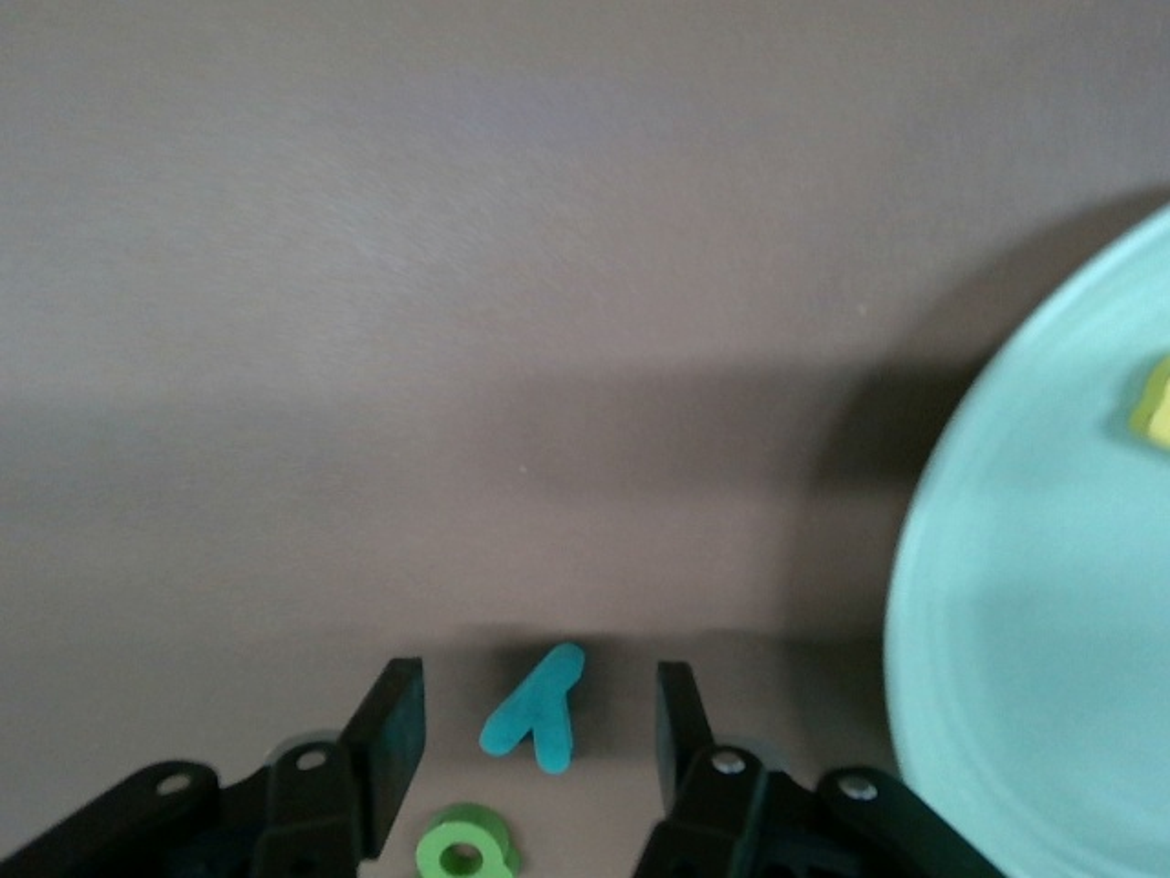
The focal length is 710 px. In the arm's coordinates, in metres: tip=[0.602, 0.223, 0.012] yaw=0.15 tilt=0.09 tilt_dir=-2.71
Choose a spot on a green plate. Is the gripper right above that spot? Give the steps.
Green plate: at (1042, 641)
Where the gripper would land: (549, 674)
Gap right in the image ≈ 0.117 m
Gap up in the image ≈ 0.011 m
Image right, in the arm's axes = (cos(yaw), sin(yaw)) = (cos(0.15), sin(0.15)) = (0.989, 0.149)
Image up, in the arm's axes = (-sin(yaw), cos(yaw)) = (-0.149, 0.989)
Move = gap right * image right + gap up * image up = 0.117 * (0.989, 0.149) + 0.011 * (-0.149, 0.989) = (0.114, 0.028) m
New position = tip + move = (0.602, 0.223) + (0.114, 0.028) = (0.716, 0.251) m
Distance to move = sqrt(0.114^2 + 0.028^2) = 0.117 m
Lined up (within 0.02 m)? 0.117 >= 0.02, so no
